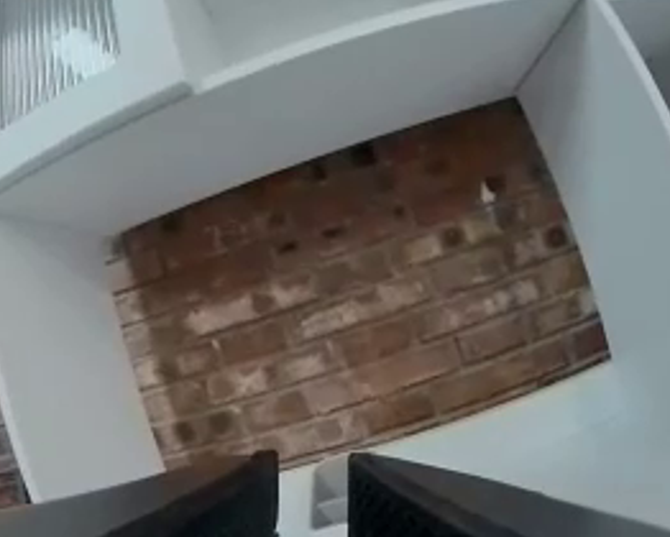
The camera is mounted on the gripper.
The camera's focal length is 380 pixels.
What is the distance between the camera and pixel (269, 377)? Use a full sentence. Pixel (269, 377) has a depth from the camera of 60.2 cm.
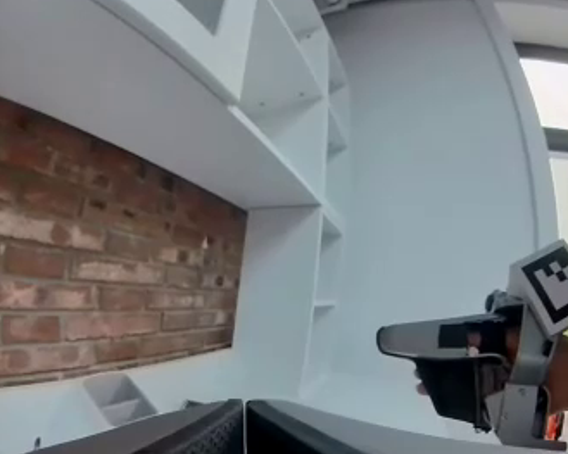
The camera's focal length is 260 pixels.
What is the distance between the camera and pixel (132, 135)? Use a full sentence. Pixel (132, 135) has a depth from the camera of 39.6 cm.
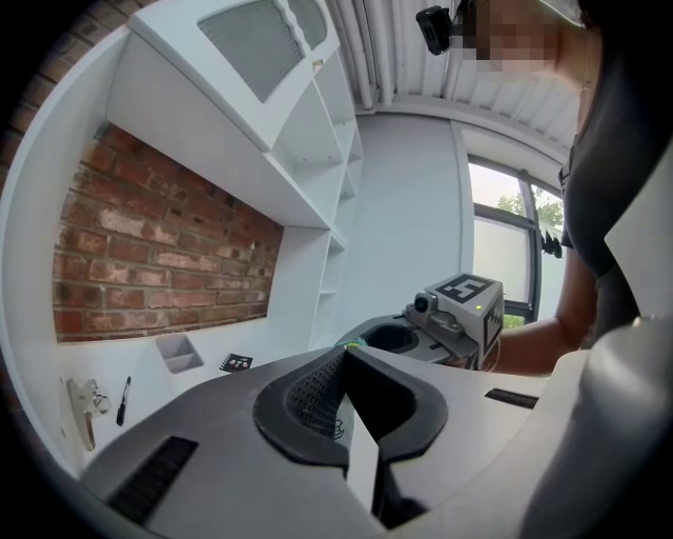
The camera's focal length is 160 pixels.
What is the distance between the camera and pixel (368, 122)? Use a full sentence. Pixel (368, 122) has a depth from the camera of 115.9 cm.
